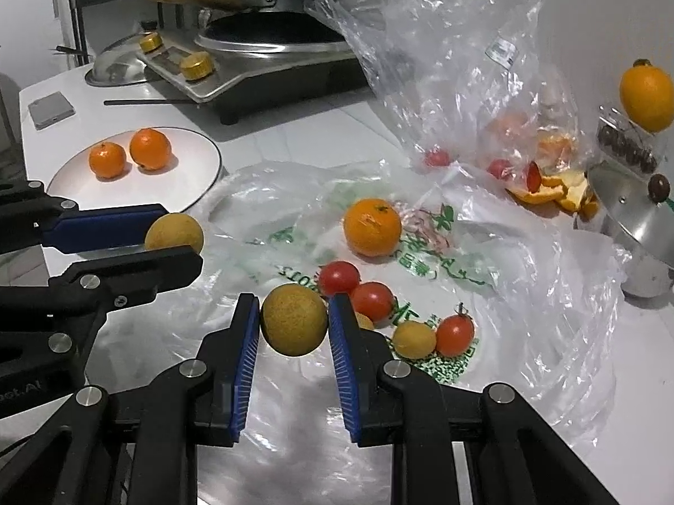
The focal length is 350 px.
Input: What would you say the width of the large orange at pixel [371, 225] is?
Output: Something like 4.4 centimeters.
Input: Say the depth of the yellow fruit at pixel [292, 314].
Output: Somewhere near 11.5 centimeters.
